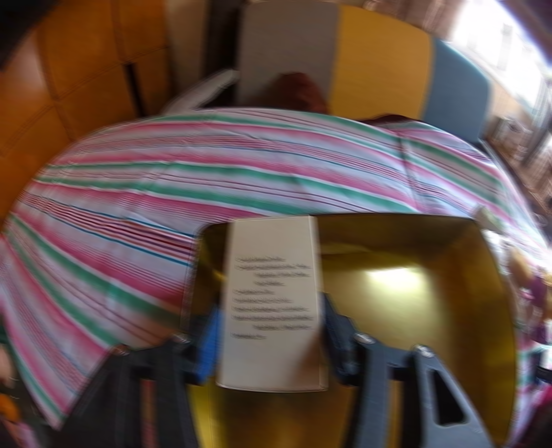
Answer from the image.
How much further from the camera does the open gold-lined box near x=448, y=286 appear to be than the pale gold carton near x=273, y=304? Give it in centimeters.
6.4
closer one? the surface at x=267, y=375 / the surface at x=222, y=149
surface at x=267, y=375
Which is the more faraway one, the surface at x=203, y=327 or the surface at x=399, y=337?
surface at x=399, y=337
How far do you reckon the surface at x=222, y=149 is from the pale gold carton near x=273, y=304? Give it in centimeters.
24.3
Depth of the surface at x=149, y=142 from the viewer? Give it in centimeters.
29.5
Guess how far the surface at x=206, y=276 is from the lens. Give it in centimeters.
14.2
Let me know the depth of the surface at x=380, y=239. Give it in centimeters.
17.0
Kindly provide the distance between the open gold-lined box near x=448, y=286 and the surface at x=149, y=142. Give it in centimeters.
47.4
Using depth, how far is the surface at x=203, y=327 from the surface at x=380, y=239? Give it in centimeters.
15.8
